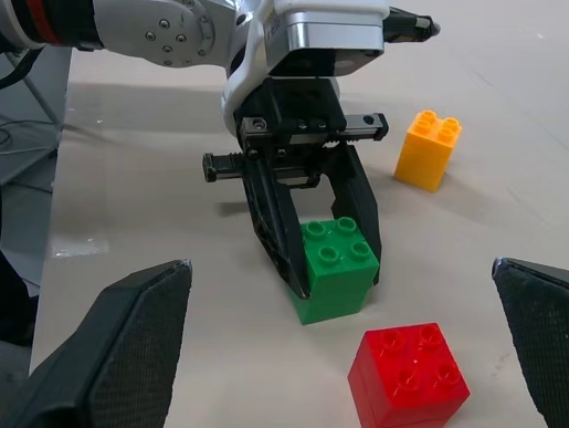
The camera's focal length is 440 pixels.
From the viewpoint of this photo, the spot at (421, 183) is 28.2 cm away.
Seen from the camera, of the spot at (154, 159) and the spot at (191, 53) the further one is the spot at (154, 159).
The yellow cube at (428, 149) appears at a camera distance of 26.6 cm.
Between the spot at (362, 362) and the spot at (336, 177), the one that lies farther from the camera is the spot at (336, 177).
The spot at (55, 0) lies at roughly 22.6 cm from the camera.
